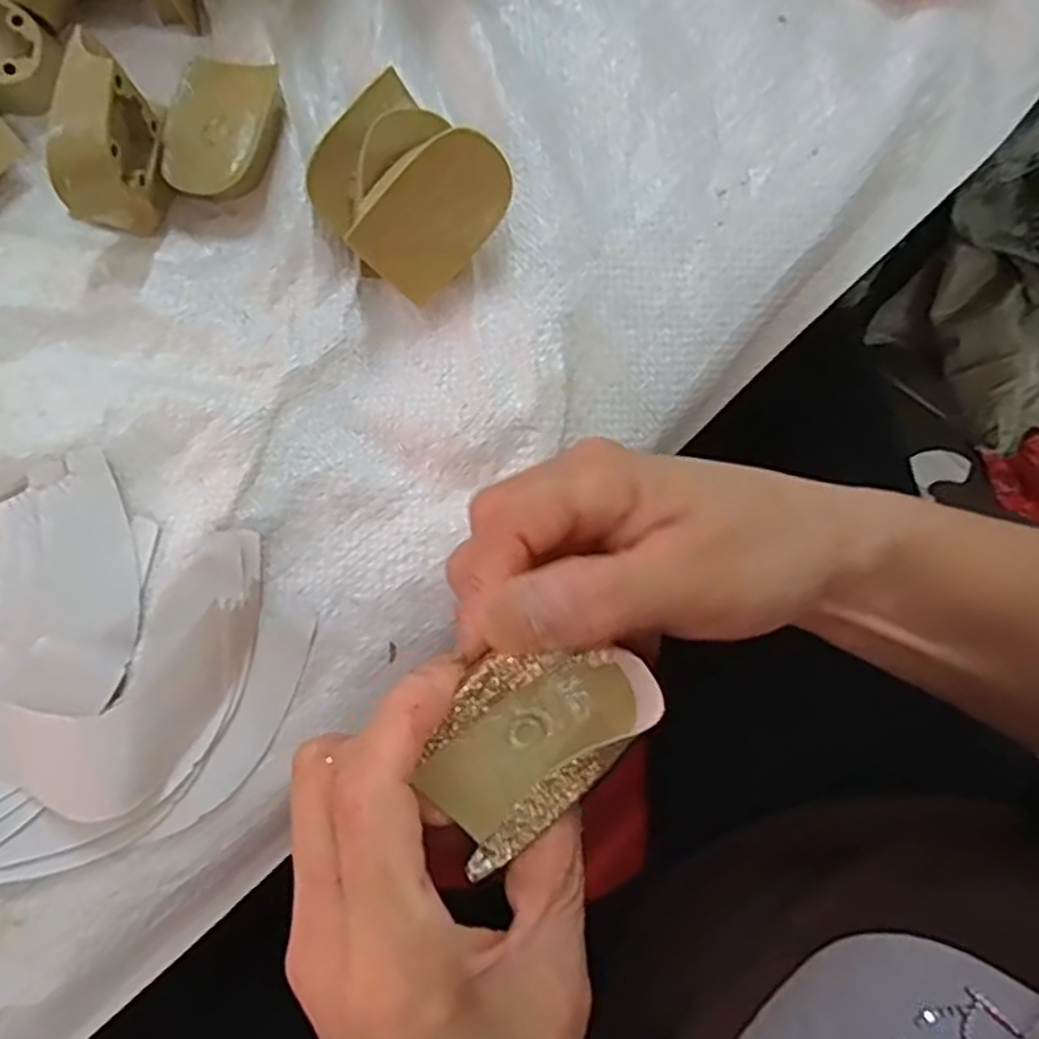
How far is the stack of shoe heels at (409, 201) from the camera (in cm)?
28.5
